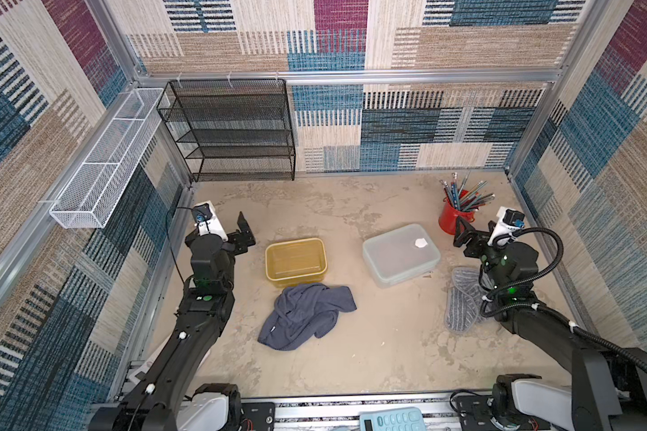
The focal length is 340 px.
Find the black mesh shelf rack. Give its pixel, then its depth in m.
(219, 129), 1.113 m
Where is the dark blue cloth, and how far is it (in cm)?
(298, 312), 86.1 cm
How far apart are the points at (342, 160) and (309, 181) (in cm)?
14.3
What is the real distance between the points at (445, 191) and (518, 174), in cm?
44.1
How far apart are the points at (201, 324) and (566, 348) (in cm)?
56.9
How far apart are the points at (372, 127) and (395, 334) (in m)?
0.644
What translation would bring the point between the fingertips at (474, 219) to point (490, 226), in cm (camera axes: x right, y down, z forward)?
4.5, 2.0, 0.6
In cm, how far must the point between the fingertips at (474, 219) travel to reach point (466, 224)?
8.4
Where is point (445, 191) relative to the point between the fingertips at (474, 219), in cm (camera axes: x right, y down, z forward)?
-3.0, -7.7, 12.9
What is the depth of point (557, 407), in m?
0.529
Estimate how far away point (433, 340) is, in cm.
86.3
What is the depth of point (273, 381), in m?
0.805
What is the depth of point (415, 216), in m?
1.113
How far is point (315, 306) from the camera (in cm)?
85.6
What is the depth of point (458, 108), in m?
1.079
